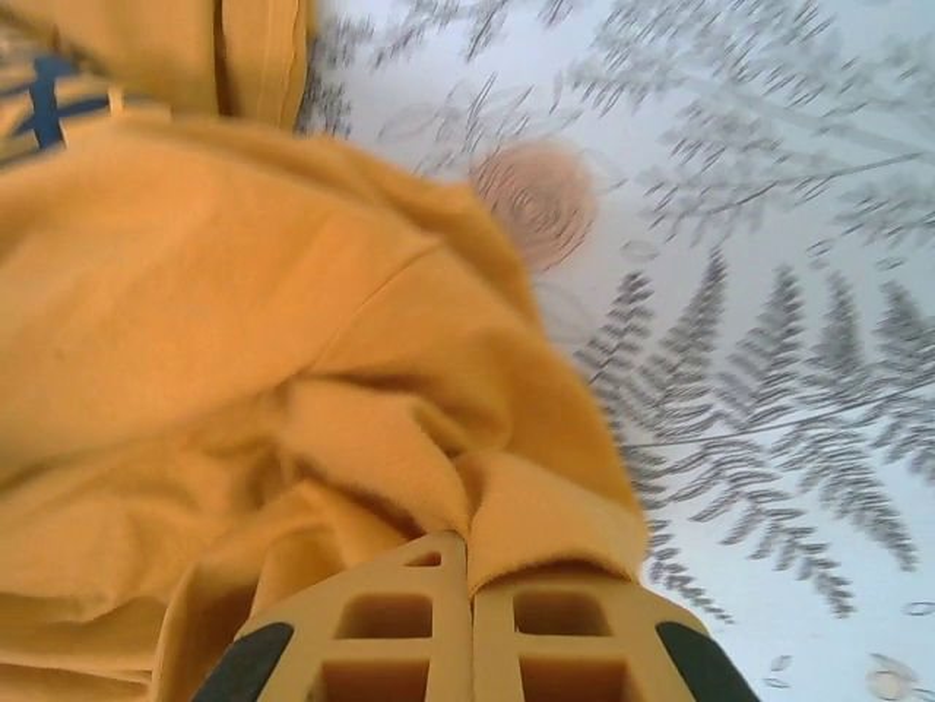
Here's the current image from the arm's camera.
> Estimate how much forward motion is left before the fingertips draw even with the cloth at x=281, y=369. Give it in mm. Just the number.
49
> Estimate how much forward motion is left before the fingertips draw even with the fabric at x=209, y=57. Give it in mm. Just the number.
144
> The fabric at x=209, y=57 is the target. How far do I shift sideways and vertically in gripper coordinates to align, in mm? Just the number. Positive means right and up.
[-87, 75]
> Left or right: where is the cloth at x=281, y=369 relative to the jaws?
left
